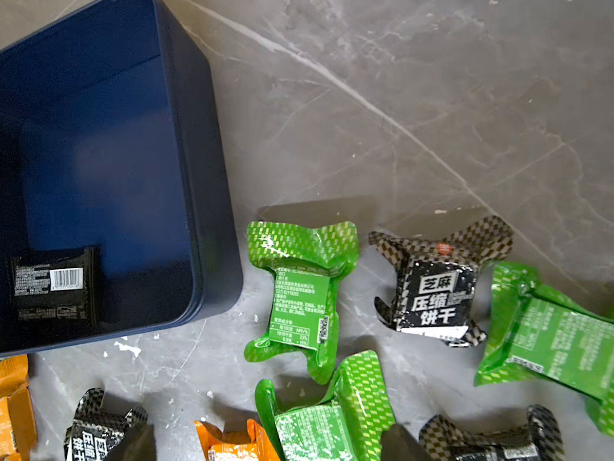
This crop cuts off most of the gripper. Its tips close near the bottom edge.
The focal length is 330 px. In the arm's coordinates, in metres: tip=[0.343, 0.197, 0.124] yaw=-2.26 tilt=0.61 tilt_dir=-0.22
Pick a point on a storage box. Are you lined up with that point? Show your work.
Storage box: at (87, 163)
Going straight down, the gripper lands at: (314, 360)
Offset right in the picture ≈ -0.183 m
Offset up in the picture ≈ 0.131 m
Picture right, in the arm's axes = (cos(yaw), sin(yaw)) = (cos(-2.26), sin(-2.26)) = (-0.636, -0.772)
Picture up, in the arm's axes = (-sin(yaw), cos(yaw)) = (0.772, -0.636)
Move = offset right × picture right + offset up × picture up = -0.183 × (-0.636, -0.772) + 0.131 × (0.772, -0.636) = (0.218, 0.058) m
Goal = tip + move = (0.343, 0.197) + (0.218, 0.058) = (0.561, 0.255) m
Distance to move = √(0.218² + 0.058²) = 0.226 m
Lined up (within 0.02 m)? 0.226 ≥ 0.02, so no
